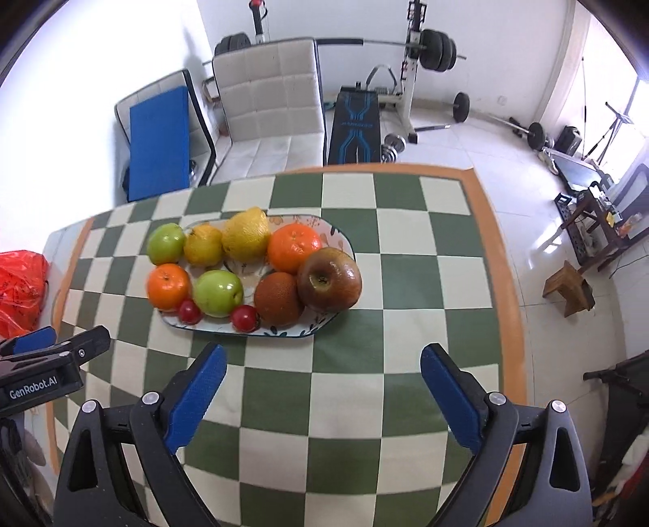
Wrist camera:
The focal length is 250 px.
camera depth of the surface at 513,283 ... 11.0 in
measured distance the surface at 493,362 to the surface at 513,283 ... 4.6 in
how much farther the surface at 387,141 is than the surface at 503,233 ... 9.3 in
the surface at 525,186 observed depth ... 50.2 in
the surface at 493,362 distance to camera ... 9.6 in
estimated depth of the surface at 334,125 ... 51.4 in
